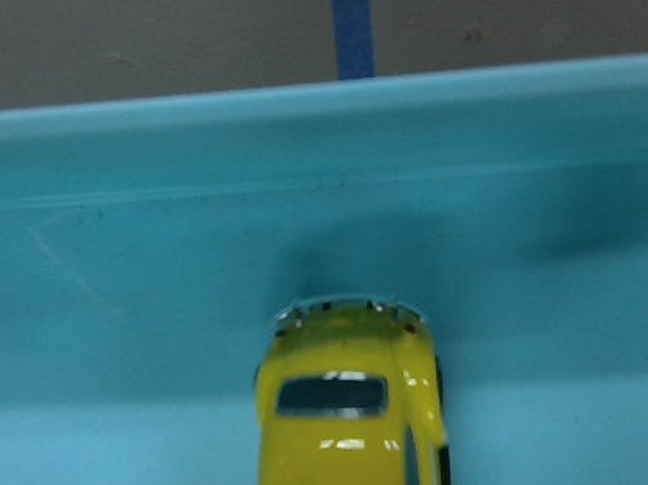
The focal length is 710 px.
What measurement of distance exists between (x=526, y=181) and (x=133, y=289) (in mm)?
112

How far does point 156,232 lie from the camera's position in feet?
0.650

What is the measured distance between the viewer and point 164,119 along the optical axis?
10.5cm

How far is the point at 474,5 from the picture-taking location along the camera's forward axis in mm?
199

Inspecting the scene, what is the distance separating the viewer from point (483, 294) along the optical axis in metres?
0.198

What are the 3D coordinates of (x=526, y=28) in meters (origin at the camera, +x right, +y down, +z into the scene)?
(0.054, -0.057, 0.198)

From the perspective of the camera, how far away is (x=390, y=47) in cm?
19.9

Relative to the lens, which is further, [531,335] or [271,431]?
[531,335]

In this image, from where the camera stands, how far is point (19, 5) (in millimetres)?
202

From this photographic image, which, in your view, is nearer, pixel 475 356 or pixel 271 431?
pixel 271 431

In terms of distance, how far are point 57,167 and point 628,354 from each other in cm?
15.5

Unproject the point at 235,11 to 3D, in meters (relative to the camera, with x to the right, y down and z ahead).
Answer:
(-0.024, -0.064, 0.200)

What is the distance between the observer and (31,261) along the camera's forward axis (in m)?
0.199

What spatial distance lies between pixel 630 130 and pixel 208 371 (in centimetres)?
12.3

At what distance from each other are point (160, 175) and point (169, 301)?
45 mm

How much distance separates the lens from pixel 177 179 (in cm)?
18.2

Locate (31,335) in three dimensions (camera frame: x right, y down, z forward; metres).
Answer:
(-0.084, 0.027, 0.201)

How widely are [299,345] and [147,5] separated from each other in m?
0.108

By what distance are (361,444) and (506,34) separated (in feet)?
0.382

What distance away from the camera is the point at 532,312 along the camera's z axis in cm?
19.8
